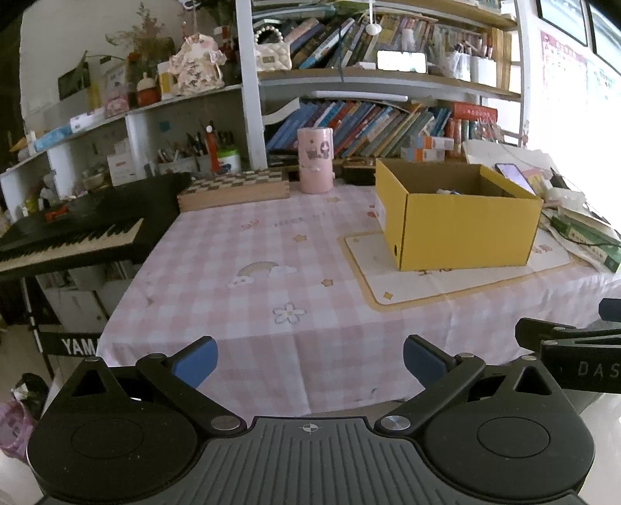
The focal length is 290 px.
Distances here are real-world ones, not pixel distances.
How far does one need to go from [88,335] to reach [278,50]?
114.8cm

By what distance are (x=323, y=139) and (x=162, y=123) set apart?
707 mm

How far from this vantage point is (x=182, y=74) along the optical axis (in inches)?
23.69

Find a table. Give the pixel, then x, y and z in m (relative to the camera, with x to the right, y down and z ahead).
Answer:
(248, 311), at (-0.079, 0.055, 0.356)

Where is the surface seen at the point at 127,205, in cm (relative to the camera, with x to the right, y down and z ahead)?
(-49.8, -16.7, 65.6)

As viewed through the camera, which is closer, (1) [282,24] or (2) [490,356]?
(2) [490,356]

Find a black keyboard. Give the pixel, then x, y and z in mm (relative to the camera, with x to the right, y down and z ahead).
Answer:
(74, 237), at (-655, -83, 598)

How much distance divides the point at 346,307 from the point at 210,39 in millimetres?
760

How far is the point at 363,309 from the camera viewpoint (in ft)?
1.145

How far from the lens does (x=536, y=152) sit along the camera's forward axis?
2.205 feet

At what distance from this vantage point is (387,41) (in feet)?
2.234

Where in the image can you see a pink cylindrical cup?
[315,160]

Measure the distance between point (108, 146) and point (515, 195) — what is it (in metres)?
1.362

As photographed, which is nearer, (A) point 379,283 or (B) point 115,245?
(A) point 379,283

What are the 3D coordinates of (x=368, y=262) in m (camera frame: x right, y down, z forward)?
(0.086, -0.009, 0.435)

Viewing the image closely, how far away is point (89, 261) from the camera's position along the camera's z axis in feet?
1.786

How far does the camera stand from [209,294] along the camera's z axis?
15.35 inches

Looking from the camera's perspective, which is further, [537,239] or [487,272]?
[537,239]

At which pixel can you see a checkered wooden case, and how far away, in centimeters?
(237, 188), 67.0 centimeters

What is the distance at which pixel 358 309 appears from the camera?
1.141 feet

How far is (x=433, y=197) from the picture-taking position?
342 millimetres
